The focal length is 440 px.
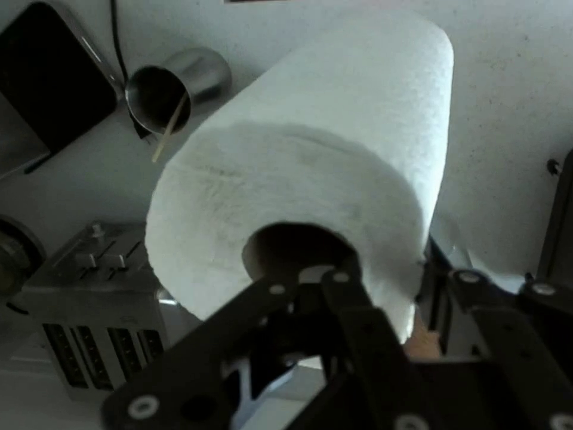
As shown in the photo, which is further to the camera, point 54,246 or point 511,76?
point 54,246

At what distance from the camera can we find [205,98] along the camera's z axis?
57.1 cm

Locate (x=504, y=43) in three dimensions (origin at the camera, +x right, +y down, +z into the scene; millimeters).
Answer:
(278, -219, 552)

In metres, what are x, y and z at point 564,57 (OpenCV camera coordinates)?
(0.351, -0.199, 0.544)

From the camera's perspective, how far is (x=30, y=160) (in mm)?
690

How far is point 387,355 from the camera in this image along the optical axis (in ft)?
0.290

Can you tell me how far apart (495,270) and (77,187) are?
73.3cm

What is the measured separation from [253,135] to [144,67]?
16.54 inches

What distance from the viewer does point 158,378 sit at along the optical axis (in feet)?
0.292

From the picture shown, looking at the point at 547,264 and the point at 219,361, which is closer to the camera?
the point at 219,361

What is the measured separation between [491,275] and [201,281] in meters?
0.660

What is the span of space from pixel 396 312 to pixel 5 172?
670mm

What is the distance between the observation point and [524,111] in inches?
23.01

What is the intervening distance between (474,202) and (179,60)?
0.466m

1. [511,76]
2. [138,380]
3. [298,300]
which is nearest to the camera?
[138,380]

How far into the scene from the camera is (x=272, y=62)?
0.627 metres

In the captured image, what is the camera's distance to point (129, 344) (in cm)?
67.0

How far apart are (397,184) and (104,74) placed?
63.2 centimetres

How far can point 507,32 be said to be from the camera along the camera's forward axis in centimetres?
54.6

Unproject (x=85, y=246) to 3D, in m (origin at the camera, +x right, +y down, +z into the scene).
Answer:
(-0.328, 0.051, 0.727)

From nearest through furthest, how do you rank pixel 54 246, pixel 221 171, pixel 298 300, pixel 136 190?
pixel 298 300, pixel 221 171, pixel 136 190, pixel 54 246

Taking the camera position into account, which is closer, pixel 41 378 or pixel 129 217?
pixel 129 217

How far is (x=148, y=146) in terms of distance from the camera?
0.724 metres
